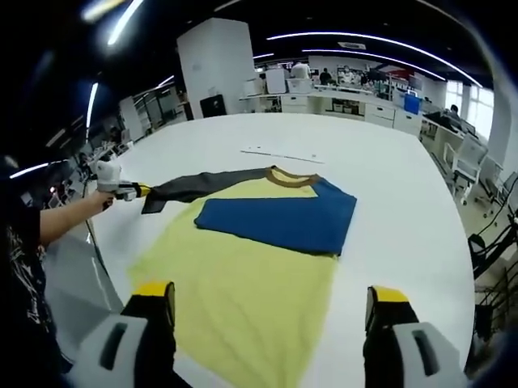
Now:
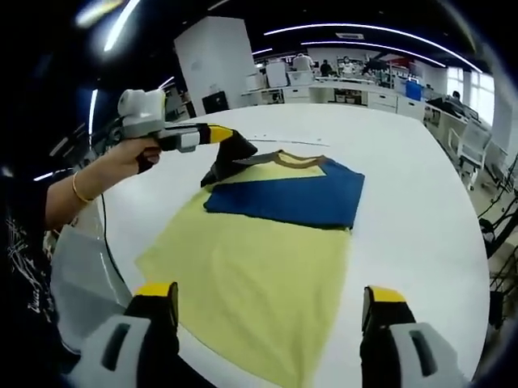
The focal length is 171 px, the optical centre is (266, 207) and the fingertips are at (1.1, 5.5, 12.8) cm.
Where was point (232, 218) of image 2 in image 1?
[221, 237]
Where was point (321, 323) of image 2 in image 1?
[304, 348]
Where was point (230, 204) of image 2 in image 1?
[220, 222]
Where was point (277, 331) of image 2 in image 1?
[260, 351]
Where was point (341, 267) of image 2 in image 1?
[326, 293]
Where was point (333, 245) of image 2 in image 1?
[320, 272]
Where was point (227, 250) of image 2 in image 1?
[214, 271]
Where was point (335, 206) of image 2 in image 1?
[324, 231]
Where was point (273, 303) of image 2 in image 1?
[259, 326]
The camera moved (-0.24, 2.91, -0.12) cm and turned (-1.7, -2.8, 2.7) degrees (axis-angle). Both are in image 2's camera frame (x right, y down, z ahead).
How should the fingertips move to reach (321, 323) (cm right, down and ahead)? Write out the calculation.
Same point in image 1: (304, 348)
Lens distortion: too large to triangulate
Depth by eye ≈ 15.7 cm
Right of the camera ≈ 6.4 cm
Down from the camera ≈ 13.5 cm
From the fingertips = (right, down, depth) - fingertips = (6.4, 13.5, 15.7) - (1.1, 5.5, 12.8) = (5.3, 8.0, 2.9) cm
Would the fingertips close on that exact spot? no
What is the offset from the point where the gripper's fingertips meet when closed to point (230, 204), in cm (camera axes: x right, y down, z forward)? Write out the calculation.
Same point in image 1: (220, 222)
Lens distortion: small
With the camera's turn undone = (220, 222) rotated by (1.7, 2.8, -2.7) degrees = (230, 219)
Parallax in y = 219 - 204 = 15 px
Pixels from centre = 219 - 207 = 12 px
Depth = (focal length · move down - pixels from centre · move ahead) / parallax = (171 · 2.91 - 12 · (-0.12)) / 15 = (497.61 - (-1.44)) / 15 = 499.05 / 15 = 33.3 cm
Right of the camera = (x - centre x) · depth / focal length = (230 - 266) · 33.3 / 171 = -7.0 cm
Down from the camera = (y - centre y) · depth / focal length = (204 - 207) · 33.3 / 171 = -0.6 cm
From the fingertips = (right, down, depth) - fingertips = (-7.0, -0.6, 33.3) - (1.1, 5.5, 12.8) = (-8.1, -6.1, 20.5) cm
Would the fingertips close on that exact spot? no
